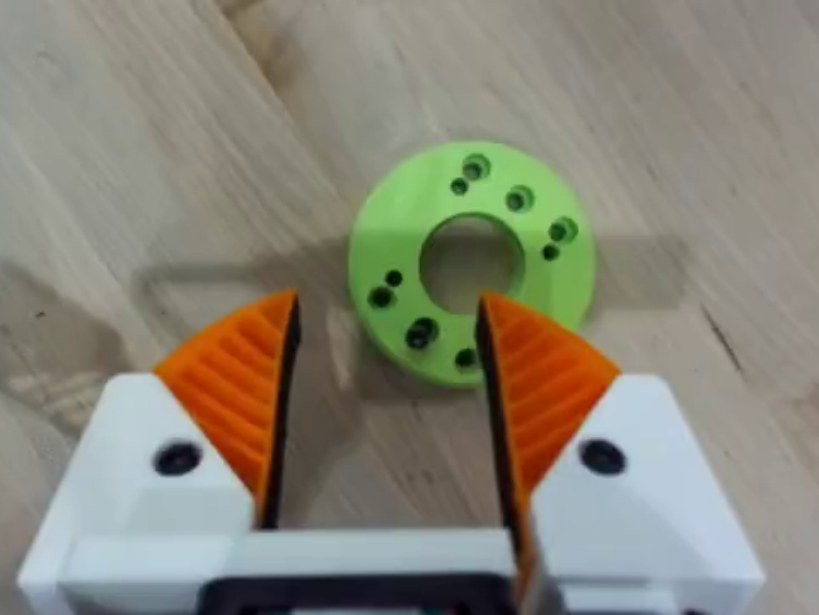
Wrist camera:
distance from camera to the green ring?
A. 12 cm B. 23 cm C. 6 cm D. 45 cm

B

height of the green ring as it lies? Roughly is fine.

2 cm.

